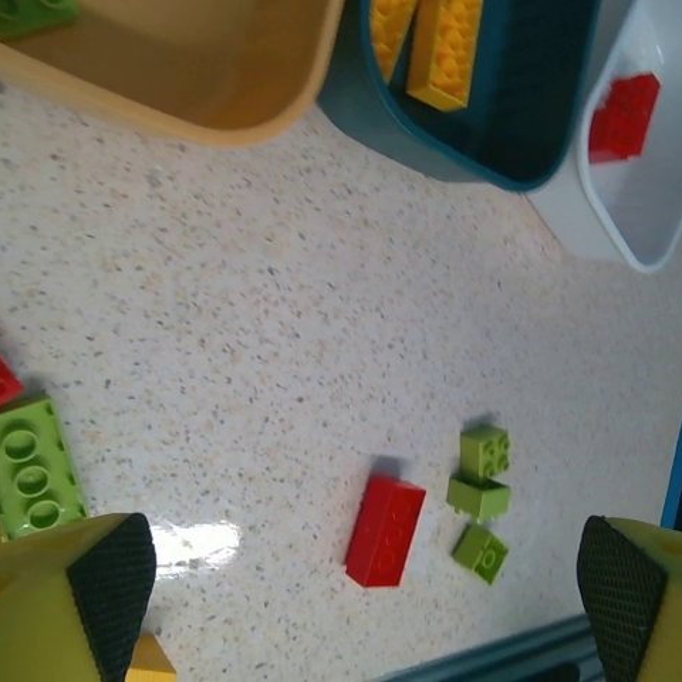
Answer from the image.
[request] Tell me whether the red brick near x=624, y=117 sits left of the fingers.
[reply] No
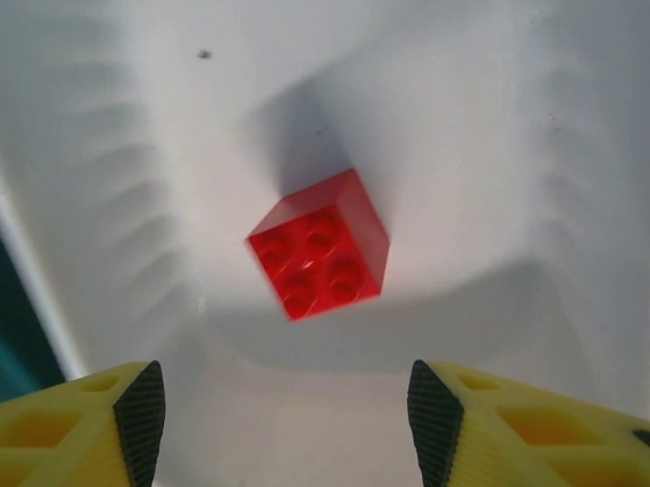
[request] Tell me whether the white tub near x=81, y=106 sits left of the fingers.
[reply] Yes
